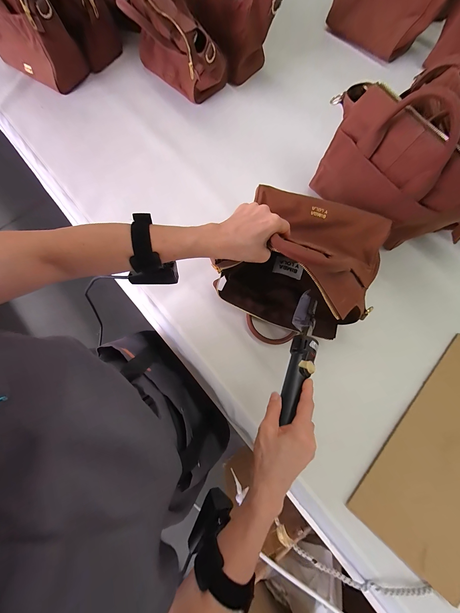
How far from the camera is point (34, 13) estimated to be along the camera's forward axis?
50.1 cm

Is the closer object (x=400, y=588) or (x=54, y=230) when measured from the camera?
(x=54, y=230)

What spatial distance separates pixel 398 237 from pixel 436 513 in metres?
0.483

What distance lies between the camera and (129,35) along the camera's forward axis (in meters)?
0.678

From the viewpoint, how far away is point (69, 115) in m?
0.642

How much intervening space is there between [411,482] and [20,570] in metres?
0.533

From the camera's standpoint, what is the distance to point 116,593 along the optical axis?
0.122 meters

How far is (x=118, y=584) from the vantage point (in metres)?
0.125

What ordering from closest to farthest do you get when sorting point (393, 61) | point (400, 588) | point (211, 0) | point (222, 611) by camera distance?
1. point (222, 611)
2. point (400, 588)
3. point (211, 0)
4. point (393, 61)

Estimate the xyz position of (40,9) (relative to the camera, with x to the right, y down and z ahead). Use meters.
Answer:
(-0.423, -0.657, 0.496)

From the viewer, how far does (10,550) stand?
0.372 feet

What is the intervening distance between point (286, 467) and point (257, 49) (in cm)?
93.8

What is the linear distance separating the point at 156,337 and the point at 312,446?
1.632ft

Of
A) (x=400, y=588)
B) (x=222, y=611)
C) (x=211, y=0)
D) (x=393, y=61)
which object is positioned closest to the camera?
(x=222, y=611)

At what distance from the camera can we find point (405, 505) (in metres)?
0.392

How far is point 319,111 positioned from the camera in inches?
26.81

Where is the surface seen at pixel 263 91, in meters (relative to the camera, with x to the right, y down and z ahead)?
(0.089, -0.604, 0.669)

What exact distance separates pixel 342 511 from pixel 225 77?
3.341 feet

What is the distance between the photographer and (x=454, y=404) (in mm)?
440

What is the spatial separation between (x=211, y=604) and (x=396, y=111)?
646mm

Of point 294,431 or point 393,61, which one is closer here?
point 294,431

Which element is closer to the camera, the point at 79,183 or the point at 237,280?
the point at 237,280

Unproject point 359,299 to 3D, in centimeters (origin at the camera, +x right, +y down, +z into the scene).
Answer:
(19.9, -0.9, 37.2)
